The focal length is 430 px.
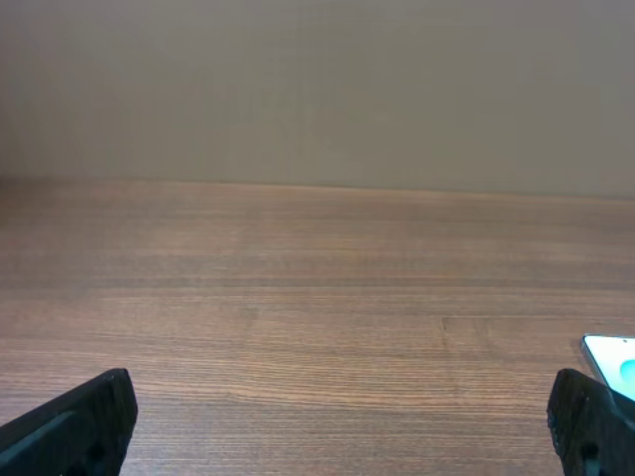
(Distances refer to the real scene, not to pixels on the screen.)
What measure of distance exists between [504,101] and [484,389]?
1.340ft

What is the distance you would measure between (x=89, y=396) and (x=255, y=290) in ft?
1.11

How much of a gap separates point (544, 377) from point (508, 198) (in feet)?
1.14

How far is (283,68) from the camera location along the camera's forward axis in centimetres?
56.7

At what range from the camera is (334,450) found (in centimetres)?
27.1

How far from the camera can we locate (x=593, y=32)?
506 mm

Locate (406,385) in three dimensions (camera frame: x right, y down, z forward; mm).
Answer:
(67, 110, 314)

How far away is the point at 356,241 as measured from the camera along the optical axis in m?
0.50

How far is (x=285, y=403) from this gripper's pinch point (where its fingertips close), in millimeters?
225

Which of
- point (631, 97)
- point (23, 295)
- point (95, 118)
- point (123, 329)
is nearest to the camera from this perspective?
point (123, 329)

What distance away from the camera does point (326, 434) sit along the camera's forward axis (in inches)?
11.03

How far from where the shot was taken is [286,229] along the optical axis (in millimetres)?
527

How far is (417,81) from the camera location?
557mm

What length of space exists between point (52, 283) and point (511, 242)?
19.42 inches

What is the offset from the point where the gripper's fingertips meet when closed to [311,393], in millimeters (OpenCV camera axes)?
(-10, 78, 214)

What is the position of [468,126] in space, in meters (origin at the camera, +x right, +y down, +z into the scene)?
(0.210, -0.155, 0.581)

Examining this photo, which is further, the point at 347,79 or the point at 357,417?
the point at 347,79

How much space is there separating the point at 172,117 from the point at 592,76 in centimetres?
56.7

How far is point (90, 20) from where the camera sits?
56.1 centimetres

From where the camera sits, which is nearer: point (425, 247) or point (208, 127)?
point (425, 247)

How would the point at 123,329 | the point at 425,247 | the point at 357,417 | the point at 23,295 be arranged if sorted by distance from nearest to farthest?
the point at 357,417, the point at 123,329, the point at 23,295, the point at 425,247

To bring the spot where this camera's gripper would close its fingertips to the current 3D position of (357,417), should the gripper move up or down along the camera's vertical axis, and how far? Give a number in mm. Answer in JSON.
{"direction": "down", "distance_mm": 89}

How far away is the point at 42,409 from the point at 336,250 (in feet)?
1.36

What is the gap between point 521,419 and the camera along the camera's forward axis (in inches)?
11.19

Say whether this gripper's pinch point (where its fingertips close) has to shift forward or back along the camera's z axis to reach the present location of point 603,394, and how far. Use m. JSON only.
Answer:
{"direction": "back", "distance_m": 0.021}

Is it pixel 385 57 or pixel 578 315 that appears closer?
pixel 578 315

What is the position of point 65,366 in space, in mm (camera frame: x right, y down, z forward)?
(-191, 98, 337)
